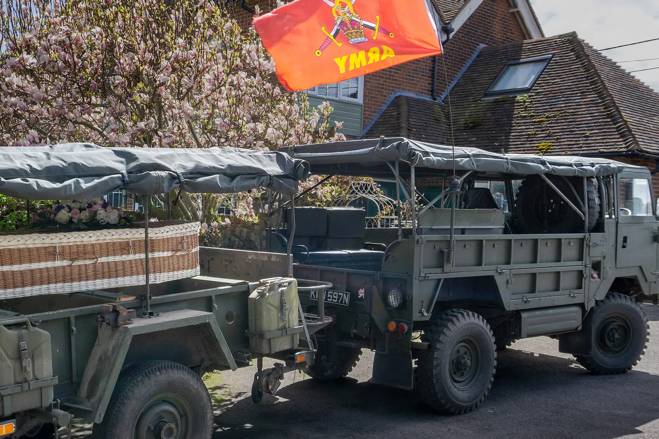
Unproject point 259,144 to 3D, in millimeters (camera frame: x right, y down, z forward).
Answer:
(-964, -1021, 9923)

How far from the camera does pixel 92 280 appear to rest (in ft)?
16.8

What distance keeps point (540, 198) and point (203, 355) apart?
550 cm

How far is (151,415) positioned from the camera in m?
4.97

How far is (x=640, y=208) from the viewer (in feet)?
32.5

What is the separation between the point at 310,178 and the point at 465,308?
12.7 feet

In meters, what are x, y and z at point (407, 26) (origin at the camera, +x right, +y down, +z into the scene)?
(0.83, -2.09, 8.06)

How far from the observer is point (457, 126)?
19003 millimetres

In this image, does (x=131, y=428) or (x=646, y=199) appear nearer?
(x=131, y=428)

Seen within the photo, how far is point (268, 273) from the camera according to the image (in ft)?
22.4

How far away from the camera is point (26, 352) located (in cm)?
429

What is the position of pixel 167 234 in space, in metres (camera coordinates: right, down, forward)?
(-1.26, 0.11, 5.55)

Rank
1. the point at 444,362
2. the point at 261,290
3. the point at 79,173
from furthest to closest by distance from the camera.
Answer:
the point at 444,362
the point at 261,290
the point at 79,173

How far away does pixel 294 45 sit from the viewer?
28.4 feet

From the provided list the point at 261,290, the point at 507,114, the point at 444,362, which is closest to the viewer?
the point at 261,290

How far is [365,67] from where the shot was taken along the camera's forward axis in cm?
825

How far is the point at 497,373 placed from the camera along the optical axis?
926 centimetres

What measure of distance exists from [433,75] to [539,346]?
1057cm

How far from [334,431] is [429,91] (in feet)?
47.8

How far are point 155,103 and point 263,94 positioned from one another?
85.5 inches

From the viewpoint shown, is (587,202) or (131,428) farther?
(587,202)

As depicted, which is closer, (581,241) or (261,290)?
(261,290)

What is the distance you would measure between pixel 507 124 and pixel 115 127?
11.9 meters
